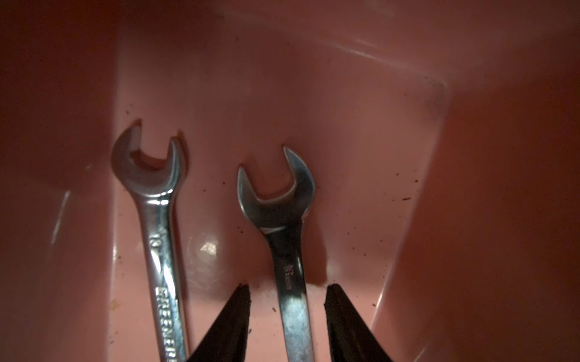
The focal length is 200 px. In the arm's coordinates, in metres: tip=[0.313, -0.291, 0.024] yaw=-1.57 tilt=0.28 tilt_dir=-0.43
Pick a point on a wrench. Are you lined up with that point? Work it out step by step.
Wrench: at (276, 215)
Spot straight below the gripper: (287, 291)
Offset right in the image ≈ -0.005 m
Offset up in the image ≈ 0.036 m
Image right, in the arm's axes = (cos(yaw), sin(yaw)) = (cos(-1.57), sin(-1.57)) = (0.001, -1.000)
Image up, in the arm's axes = (-sin(yaw), cos(yaw)) = (1.000, 0.001)
Move = offset right · image right + offset up · image up = -0.005 · (0.001, -1.000) + 0.036 · (1.000, 0.001) = (0.036, 0.005) m
New position = tip + move = (0.313, -0.291) + (0.036, 0.005) = (0.349, -0.286) m
Distance to move = √(0.036² + 0.005²) = 0.036 m
Lined up (within 0.02 m)? 0.036 ≥ 0.02, so no
